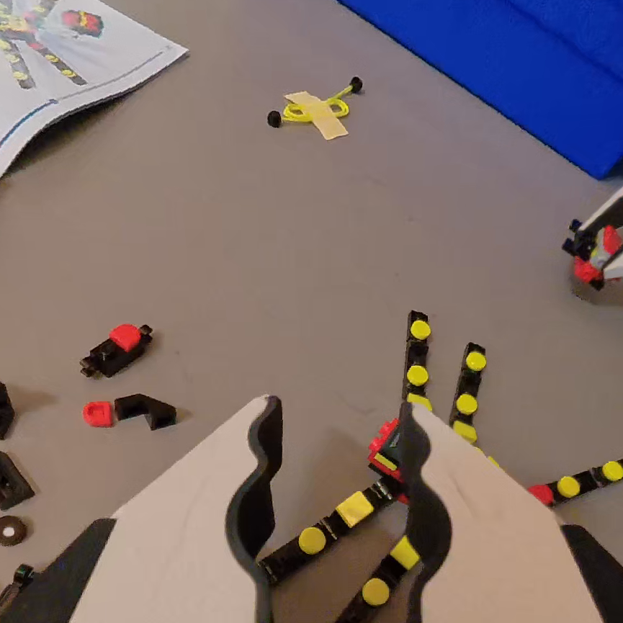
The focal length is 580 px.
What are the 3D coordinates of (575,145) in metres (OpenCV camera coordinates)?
(0.161, -0.092, 0.379)

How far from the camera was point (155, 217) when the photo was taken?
0.249m

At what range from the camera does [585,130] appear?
37.1 centimetres

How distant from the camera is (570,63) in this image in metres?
0.360

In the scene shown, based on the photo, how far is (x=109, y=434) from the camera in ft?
0.586

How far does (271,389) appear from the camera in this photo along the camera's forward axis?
20.7 cm

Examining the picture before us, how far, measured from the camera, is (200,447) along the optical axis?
0.363ft

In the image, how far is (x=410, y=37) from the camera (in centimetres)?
40.7

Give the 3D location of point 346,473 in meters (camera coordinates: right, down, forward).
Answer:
(0.012, 0.057, 0.191)

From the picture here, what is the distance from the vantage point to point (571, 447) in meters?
0.227

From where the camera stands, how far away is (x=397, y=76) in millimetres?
385
